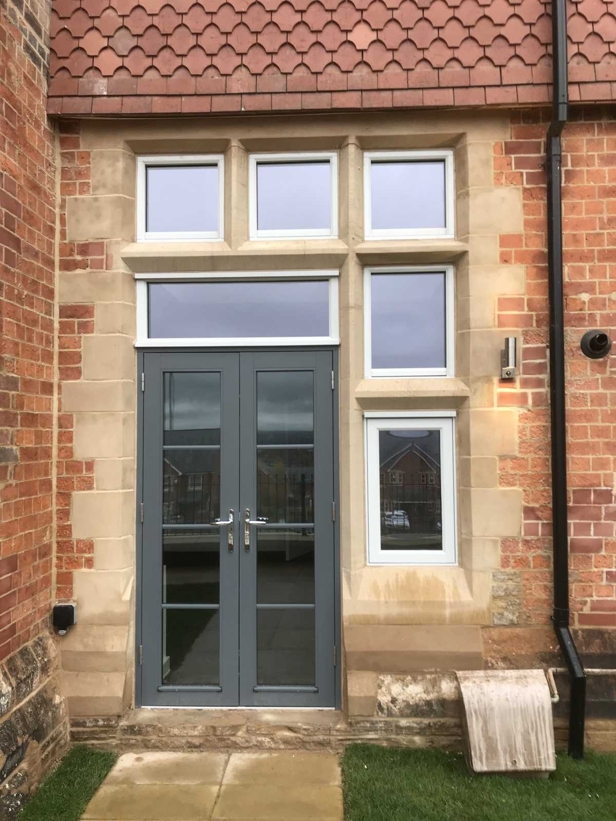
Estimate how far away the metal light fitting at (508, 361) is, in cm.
359.0
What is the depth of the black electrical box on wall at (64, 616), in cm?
361.5
